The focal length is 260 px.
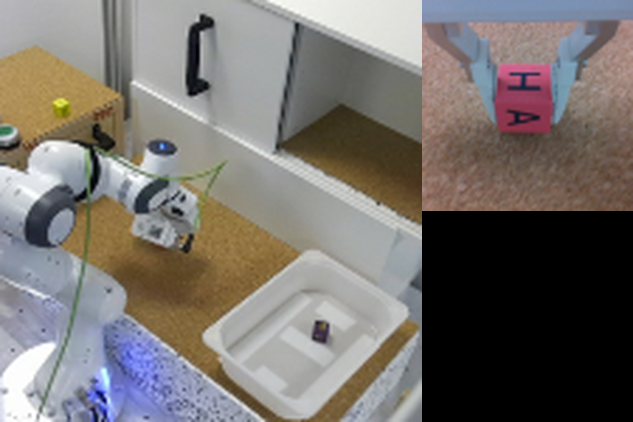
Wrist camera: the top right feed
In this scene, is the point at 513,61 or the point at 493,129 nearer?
the point at 493,129

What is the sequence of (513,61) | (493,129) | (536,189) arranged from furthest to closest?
(513,61) → (493,129) → (536,189)

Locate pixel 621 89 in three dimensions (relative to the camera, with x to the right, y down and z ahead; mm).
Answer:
(74, -14, 214)

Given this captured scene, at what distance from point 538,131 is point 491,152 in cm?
3.7

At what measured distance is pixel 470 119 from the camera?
0.668 feet

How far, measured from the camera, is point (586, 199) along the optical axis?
16.6cm

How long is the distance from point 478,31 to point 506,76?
0.378ft

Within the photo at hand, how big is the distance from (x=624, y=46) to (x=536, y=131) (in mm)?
123

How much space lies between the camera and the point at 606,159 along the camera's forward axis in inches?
7.05

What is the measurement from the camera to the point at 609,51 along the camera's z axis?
0.243 metres

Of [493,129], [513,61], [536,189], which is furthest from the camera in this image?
[513,61]

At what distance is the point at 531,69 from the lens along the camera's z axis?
0.179 meters

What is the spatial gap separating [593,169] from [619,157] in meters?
0.020

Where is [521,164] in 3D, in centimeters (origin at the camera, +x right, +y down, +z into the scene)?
(-0.6, 4.0, 18.1)

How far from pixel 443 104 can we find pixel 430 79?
1.26 inches

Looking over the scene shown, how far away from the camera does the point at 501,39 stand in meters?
0.260

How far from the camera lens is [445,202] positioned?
170 mm

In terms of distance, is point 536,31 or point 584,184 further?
point 536,31

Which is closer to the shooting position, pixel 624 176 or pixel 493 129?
pixel 624 176

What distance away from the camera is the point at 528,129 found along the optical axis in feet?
0.612

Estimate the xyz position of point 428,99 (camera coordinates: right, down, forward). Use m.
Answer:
(-0.083, -0.005, 0.217)

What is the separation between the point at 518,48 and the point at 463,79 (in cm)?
6.0

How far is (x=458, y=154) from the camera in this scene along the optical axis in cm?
18.8
